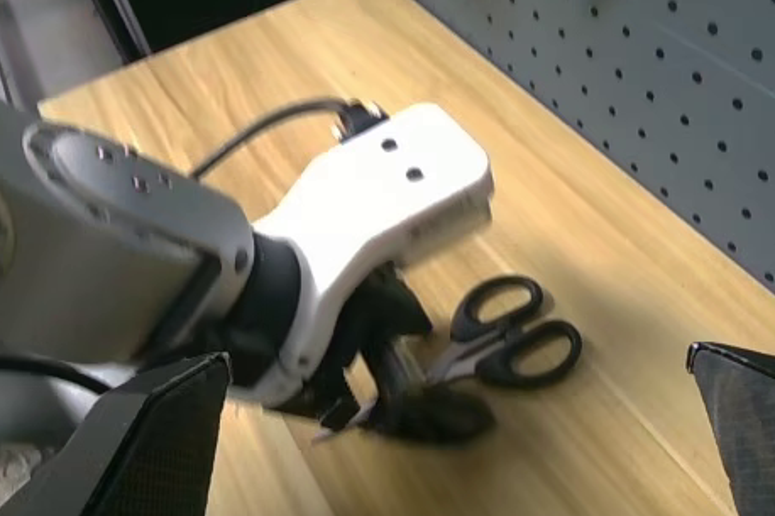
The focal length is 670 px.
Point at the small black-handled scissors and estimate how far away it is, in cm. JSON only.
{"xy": [486, 349], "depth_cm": 32.5}
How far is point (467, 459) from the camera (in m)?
0.298
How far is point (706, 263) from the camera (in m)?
0.342
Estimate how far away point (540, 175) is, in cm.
39.3
